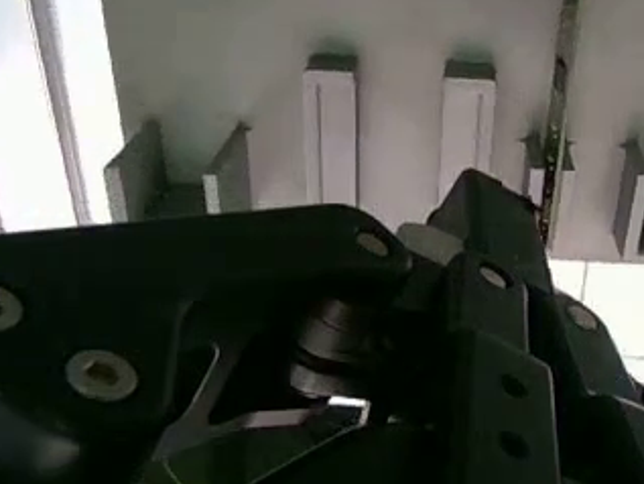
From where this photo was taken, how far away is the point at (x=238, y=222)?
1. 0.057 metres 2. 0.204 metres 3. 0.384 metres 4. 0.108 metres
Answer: 4
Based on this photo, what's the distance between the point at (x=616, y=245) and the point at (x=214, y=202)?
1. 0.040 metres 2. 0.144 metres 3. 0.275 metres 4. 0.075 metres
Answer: 2
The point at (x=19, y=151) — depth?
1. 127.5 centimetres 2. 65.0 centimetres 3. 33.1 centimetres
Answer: 3
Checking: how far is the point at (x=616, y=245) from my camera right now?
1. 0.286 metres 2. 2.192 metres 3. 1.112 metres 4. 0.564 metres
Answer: 1
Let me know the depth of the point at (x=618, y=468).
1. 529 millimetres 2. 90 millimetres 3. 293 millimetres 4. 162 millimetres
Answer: 2
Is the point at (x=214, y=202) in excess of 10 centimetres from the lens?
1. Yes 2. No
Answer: 1
